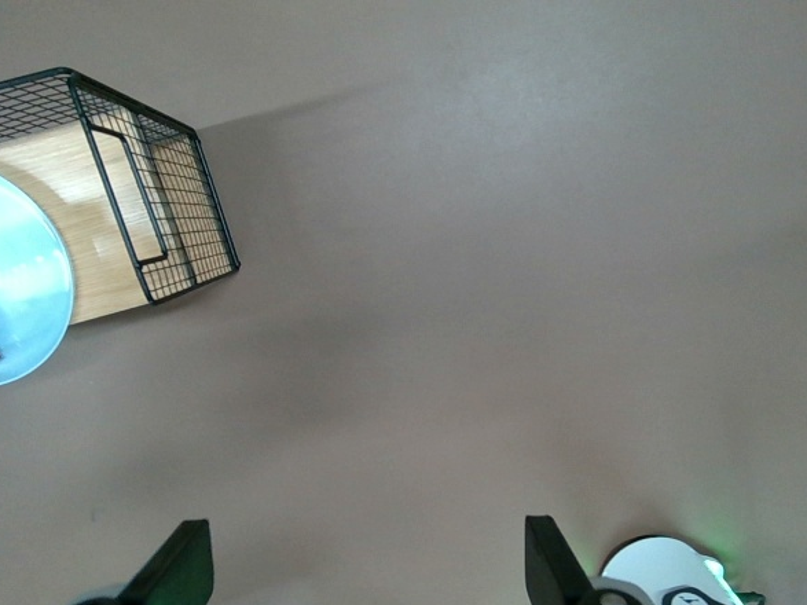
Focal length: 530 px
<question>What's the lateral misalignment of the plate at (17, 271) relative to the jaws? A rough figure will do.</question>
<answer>Measured left/right from the fingertips, the plate at (17, 271) sits 31cm to the left.</answer>
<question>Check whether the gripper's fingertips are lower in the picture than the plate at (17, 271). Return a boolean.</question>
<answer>True.</answer>
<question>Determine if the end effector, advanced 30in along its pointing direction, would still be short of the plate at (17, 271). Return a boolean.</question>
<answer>False</answer>
